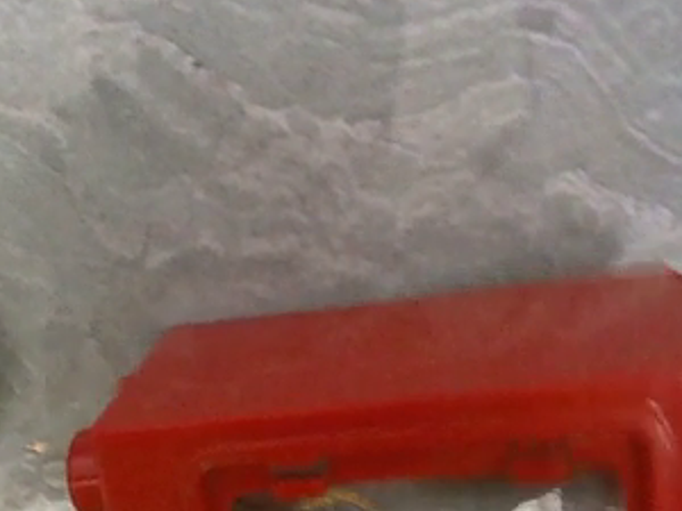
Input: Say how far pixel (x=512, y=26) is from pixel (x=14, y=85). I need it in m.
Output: Somewhere around 0.056 metres.
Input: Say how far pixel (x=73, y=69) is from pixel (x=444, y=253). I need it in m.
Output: Somewhere around 0.047 metres.
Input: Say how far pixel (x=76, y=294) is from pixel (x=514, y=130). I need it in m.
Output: Somewhere around 0.054 metres.
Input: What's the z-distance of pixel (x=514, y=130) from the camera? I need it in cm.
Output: 10.5 centimetres from the camera.
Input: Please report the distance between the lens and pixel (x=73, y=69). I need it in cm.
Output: Pixel (x=73, y=69) sits about 9.9 centimetres away.
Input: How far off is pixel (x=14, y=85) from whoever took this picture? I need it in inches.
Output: It's 3.9 inches away.
